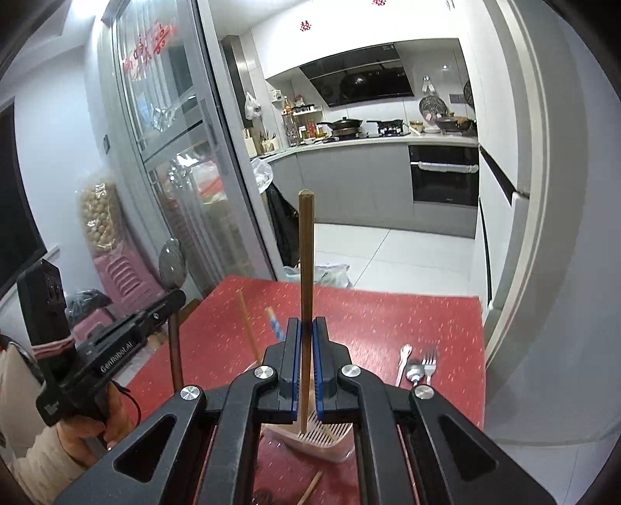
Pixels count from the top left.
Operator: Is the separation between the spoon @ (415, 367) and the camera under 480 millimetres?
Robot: yes
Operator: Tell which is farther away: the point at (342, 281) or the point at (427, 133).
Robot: the point at (427, 133)
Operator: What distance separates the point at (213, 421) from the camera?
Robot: roughly 62 millimetres
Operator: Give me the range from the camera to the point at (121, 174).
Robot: roughly 876 millimetres
